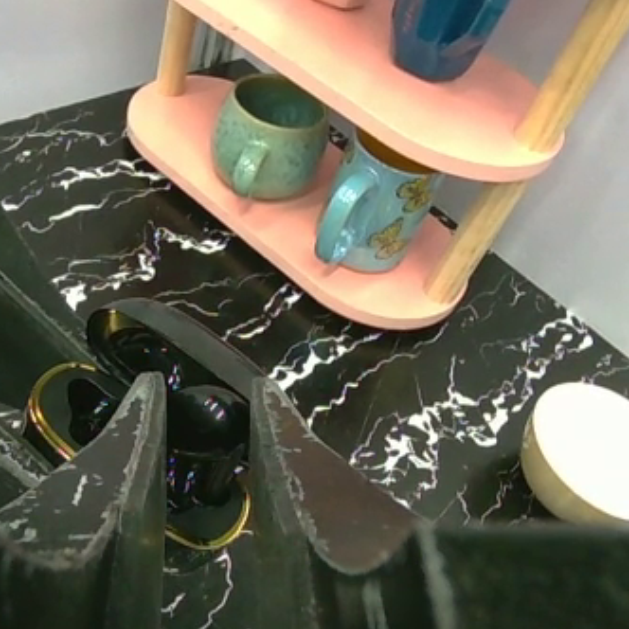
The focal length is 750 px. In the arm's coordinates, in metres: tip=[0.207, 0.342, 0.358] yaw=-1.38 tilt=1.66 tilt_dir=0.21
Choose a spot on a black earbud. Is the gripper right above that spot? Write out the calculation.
Black earbud: at (211, 436)
Going straight down, the gripper lands at: (207, 396)
Error right in the picture ≈ 0.002 m
Error up in the picture ≈ -0.006 m
Picture right, in the arm's axes = (cos(yaw), sin(yaw)) = (cos(-1.38), sin(-1.38)) = (0.190, -0.982)
Picture up, in the arm's axes = (-sin(yaw), cos(yaw)) = (0.982, 0.190)
Move = error right × picture right + error up × picture up = 0.002 × (0.190, -0.982) + (-0.006) × (0.982, 0.190) = (-0.006, -0.003) m
New position = tip + move = (0.207, 0.342) + (-0.006, -0.003) = (0.201, 0.339) m
Distance to move = √((-0.006)² + (-0.003)²) = 0.007 m
Lined up (within 0.02 m)? 0.007 < 0.02, so yes
